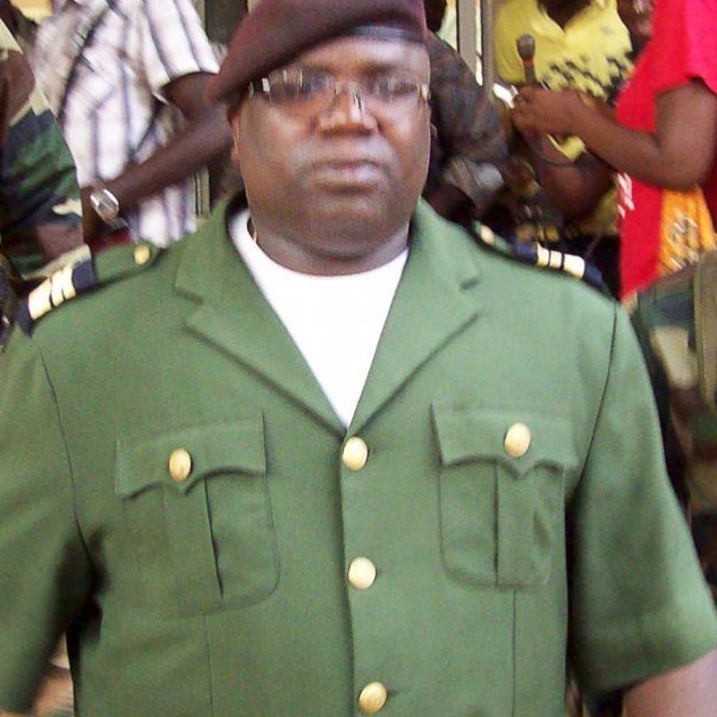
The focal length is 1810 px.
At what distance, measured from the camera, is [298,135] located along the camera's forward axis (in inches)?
67.2

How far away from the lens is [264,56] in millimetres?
1696

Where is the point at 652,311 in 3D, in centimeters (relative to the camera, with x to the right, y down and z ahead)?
(35, -6, 213)

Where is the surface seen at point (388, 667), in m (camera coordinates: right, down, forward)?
(0.03, 0.28, 1.65)

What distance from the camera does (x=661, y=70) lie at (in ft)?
10.4

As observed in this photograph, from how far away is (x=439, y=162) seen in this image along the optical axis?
378 centimetres

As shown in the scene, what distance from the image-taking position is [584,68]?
418cm

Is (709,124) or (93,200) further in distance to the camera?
(93,200)

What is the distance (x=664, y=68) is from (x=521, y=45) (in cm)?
60

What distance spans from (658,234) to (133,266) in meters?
1.68

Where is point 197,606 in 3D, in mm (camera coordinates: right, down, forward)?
(-149, 230, 1676)

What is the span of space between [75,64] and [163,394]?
2.45 metres

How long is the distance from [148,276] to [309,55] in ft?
0.90

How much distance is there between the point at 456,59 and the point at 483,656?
234cm

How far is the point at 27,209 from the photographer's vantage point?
3266mm

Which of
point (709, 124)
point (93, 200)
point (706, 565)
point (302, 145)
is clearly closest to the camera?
point (302, 145)

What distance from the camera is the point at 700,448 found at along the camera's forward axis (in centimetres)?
210

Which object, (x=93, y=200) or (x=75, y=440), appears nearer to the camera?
(x=75, y=440)

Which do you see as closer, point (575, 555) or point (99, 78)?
point (575, 555)

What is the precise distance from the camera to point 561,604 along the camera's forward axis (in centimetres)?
177

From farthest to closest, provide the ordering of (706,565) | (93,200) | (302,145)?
(93,200)
(706,565)
(302,145)

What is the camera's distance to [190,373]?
170 cm

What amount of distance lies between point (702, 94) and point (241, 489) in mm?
1710
